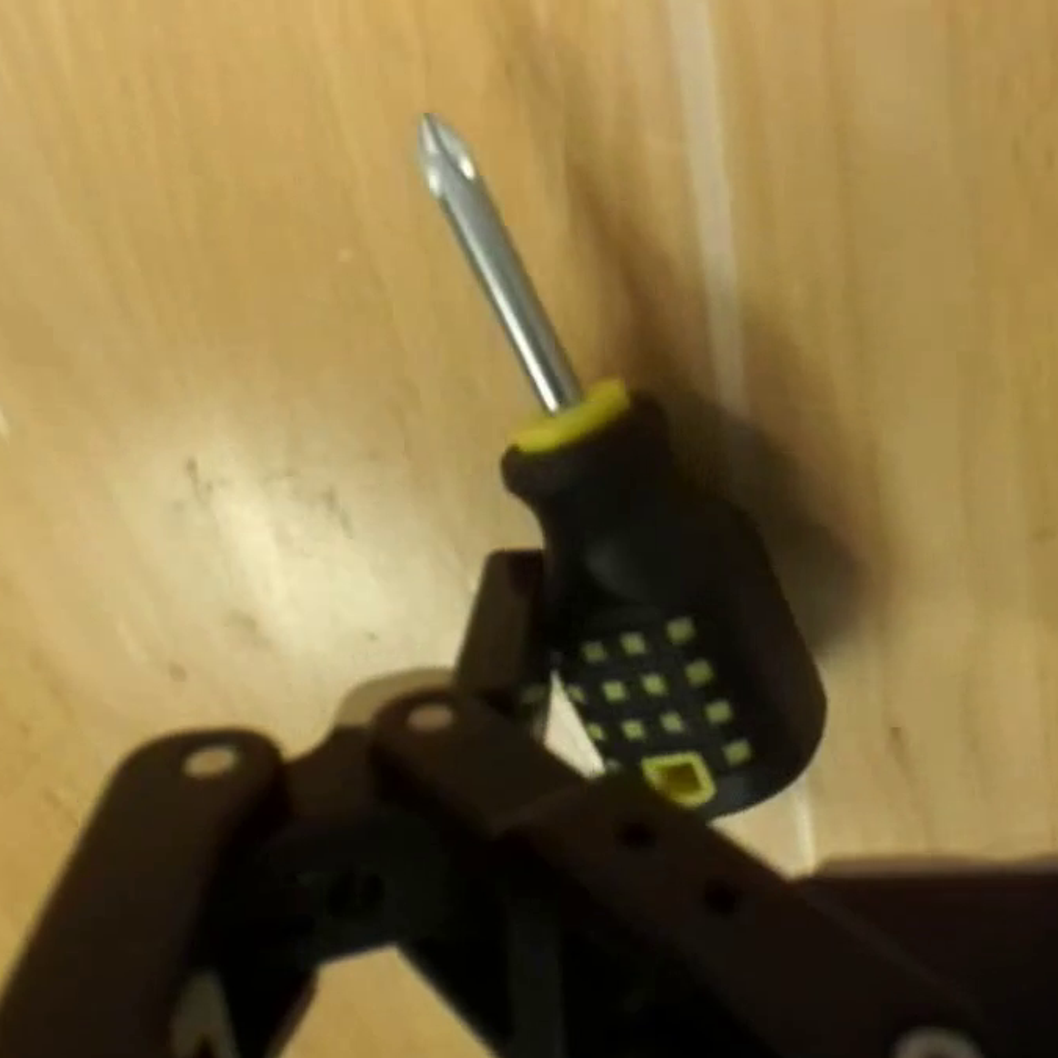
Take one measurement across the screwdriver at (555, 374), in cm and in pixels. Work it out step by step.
Real span ≈ 10.8 cm
Opposite edges: (443, 121), (746, 806)
Span in pixels = sqrt((746 - 443)^2 + (806 - 121)^2) = 749 px
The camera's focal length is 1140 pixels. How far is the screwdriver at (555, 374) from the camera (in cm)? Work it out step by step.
Depth = focal length * real span / span in pixels = 1140 * 10.8 / 749 = 16.4 cm
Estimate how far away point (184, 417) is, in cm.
18.8
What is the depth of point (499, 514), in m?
0.190
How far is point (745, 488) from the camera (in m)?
0.182
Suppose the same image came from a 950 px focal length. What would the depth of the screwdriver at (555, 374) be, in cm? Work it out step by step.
Depth = focal length * real span / span in pixels = 950 * 10.8 / 749 = 13.7 cm
